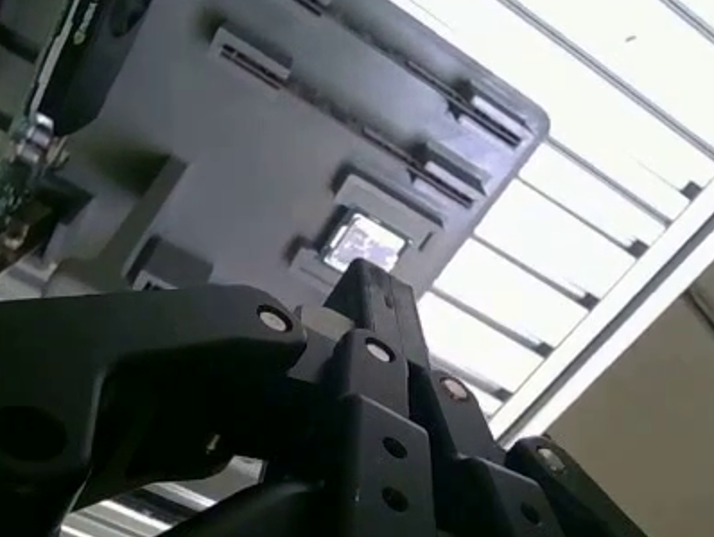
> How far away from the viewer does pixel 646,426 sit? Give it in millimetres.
1367mm
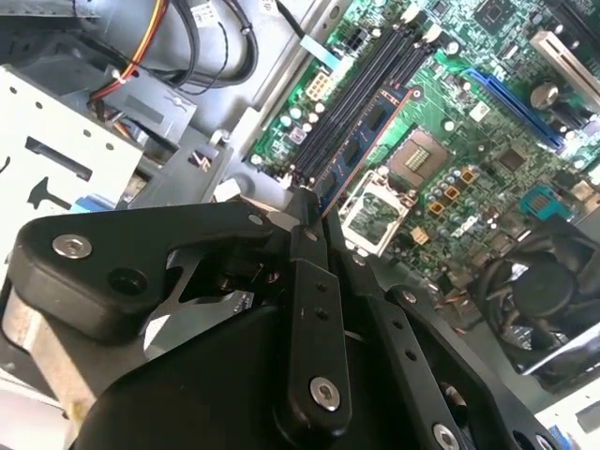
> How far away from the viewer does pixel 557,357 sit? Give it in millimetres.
233mm
